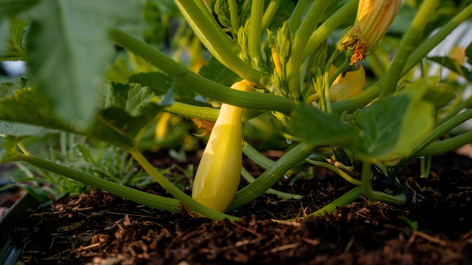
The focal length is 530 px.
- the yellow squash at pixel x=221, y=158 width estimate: 4.9 centimetres
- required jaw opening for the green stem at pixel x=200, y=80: 1.9 centimetres
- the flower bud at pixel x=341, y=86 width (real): 5.5 centimetres
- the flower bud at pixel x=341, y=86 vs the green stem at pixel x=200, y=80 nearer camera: The green stem
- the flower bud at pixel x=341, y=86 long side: 9.8 centimetres
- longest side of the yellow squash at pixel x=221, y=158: 16.9 centimetres
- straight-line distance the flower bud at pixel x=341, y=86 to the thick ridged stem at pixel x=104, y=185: 38.2 centimetres
